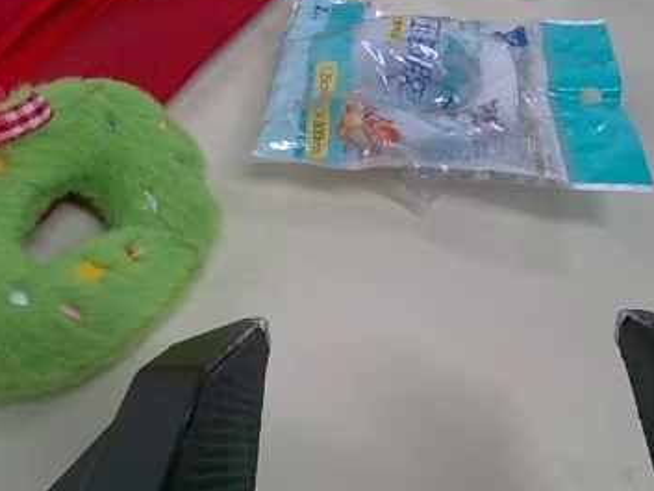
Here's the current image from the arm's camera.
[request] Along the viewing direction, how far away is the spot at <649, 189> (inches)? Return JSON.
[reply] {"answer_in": 6.6}
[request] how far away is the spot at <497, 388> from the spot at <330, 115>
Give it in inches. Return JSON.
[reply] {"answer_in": 3.2}
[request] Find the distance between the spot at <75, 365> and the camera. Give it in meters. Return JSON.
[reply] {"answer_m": 0.131}
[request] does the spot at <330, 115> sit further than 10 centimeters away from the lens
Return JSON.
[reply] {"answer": true}
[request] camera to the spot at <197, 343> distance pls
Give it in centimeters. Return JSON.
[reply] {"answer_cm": 10.2}
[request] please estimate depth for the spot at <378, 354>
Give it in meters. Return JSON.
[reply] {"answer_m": 0.146}
